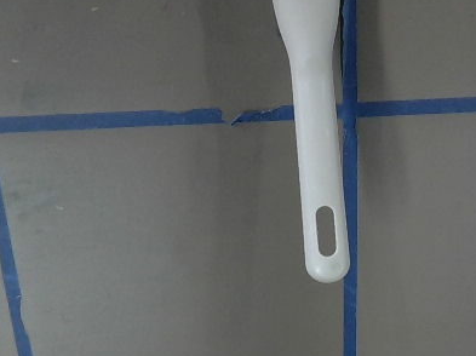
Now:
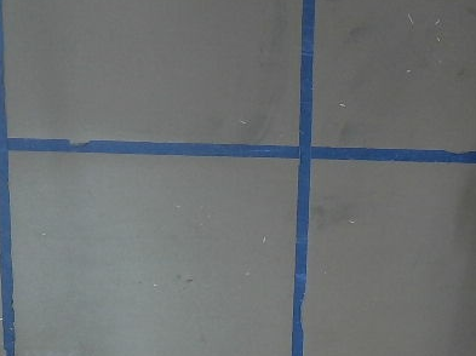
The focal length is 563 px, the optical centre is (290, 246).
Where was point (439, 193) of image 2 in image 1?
[162, 164]
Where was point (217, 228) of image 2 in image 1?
out of view
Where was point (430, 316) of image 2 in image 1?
[178, 310]
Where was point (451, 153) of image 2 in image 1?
[169, 113]
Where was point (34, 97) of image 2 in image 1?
out of view
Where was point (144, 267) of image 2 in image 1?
out of view
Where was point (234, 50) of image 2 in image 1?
out of view
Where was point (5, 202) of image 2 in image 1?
out of view
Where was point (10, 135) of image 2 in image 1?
out of view
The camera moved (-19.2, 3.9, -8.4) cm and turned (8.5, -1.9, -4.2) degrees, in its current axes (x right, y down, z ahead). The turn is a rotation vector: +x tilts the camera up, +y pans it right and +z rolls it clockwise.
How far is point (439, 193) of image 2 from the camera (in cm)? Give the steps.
In image 1: (162, 164)
Lens distortion: small
With the camera's turn undone = (162, 164) rotated by (-8.5, 1.9, 4.2) degrees = (186, 240)
Shift in x = 186 - 439 = -253 px
Pixels from centre = 186 - 290 = -104 px
Depth = (focal length * move right - pixels from centre * move ahead) / shift = (563 * (-19.2) - (-104) * (-8.4)) / (-253) = (-10809.6 - 873.6) / (-253) = -11683.2 / (-253) = 46.2 cm
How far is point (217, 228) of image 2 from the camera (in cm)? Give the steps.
In image 1: out of view, so can't triangulate
Estimated depth ≈ 46.3 cm
